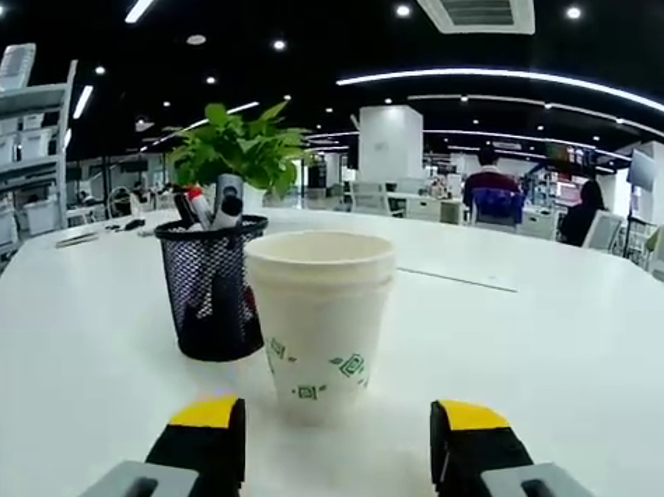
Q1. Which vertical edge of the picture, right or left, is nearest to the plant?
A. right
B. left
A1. B

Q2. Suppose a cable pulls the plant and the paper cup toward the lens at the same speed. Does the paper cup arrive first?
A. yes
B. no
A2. A

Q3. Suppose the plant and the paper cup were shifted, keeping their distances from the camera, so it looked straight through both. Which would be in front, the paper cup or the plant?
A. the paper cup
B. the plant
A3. A

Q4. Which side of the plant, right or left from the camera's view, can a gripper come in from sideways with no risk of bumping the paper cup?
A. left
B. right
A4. A

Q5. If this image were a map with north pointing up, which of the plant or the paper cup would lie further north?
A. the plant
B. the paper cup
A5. A

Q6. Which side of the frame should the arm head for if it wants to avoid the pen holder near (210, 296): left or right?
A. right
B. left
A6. A

